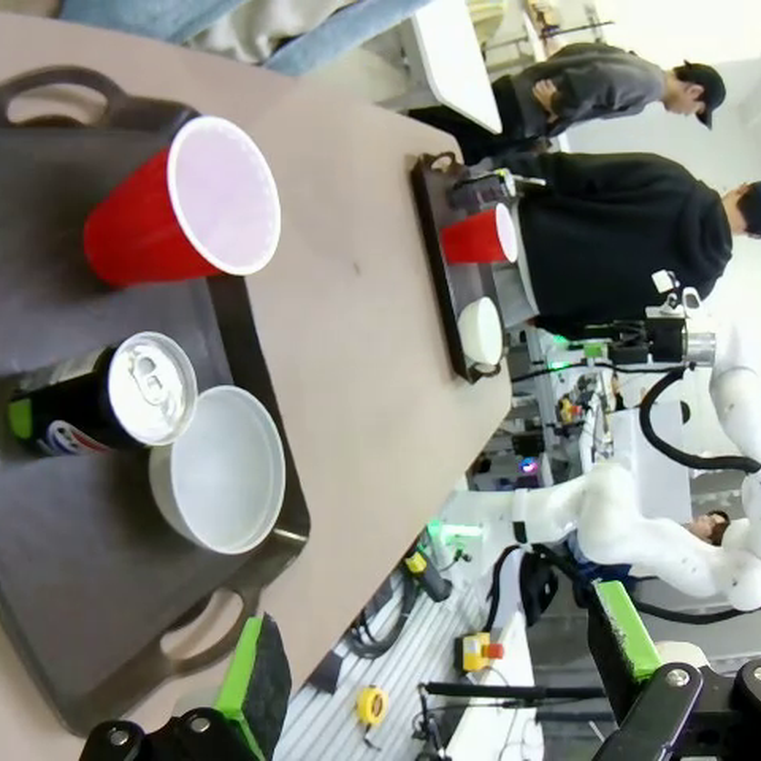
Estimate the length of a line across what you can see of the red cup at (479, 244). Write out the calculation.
Physical size ≈ 8.2 cm
Opposite edges: (474, 214), (482, 262)
Size in pixels = √((482 - 474)² + (262 - 214)²) = 49 px
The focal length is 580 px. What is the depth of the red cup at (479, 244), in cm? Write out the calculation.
Depth = focal length · physical size / size in pixels = 580 · 8.2 / 49 = 97.1 cm
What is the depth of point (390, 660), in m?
0.904
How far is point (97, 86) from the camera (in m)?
0.328
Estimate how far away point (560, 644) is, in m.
3.348
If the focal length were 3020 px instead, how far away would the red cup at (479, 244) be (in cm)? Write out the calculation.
Depth = focal length · physical size / size in pixels = 3020 · 8.2 / 49 = 505.4 cm
